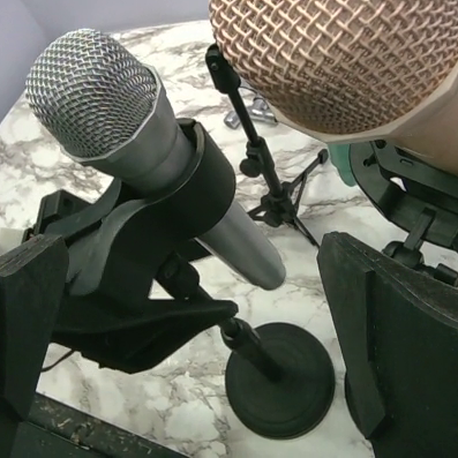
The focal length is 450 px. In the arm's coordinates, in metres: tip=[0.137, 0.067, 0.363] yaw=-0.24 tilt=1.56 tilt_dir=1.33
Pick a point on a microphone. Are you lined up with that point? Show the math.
Microphone: at (104, 105)
Spot straight below the gripper: (342, 438)
Gap right in the image ≈ -0.026 m
Gap up in the image ≈ 0.052 m
Image right, in the arm's axes = (cos(yaw), sin(yaw)) = (cos(-0.24), sin(-0.24)) = (0.971, -0.238)
Image up, in the arm's axes = (-sin(yaw), cos(yaw)) = (0.238, 0.971)
Move = gap right · image right + gap up · image up = -0.026 · (0.971, -0.238) + 0.052 · (0.238, 0.971) = (-0.013, 0.057) m
Goal = tip + move = (0.137, 0.067) + (-0.013, 0.057) = (0.124, 0.124) m
Distance to move = √((-0.013)² + 0.057²) = 0.058 m
Lined up (within 0.02 m)? 0.058 ≥ 0.02, so no
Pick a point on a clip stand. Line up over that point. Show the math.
Clip stand: at (275, 210)
Spot straight below the gripper: (342, 438)
Gap right in the image ≈ -0.024 m
Gap up in the image ≈ 0.219 m
Image right, in the arm's axes = (cos(yaw), sin(yaw)) = (cos(-0.24), sin(-0.24)) = (0.971, -0.238)
Image up, in the arm's axes = (-sin(yaw), cos(yaw)) = (0.238, 0.971)
Move = gap right · image right + gap up · image up = -0.024 · (0.971, -0.238) + 0.219 · (0.238, 0.971) = (0.029, 0.218) m
Goal = tip + move = (0.137, 0.067) + (0.029, 0.218) = (0.166, 0.285) m
Distance to move = √(0.029² + 0.218²) = 0.220 m
Lined up to begin with (within 0.02 m)? 0.220 ≥ 0.02, so no
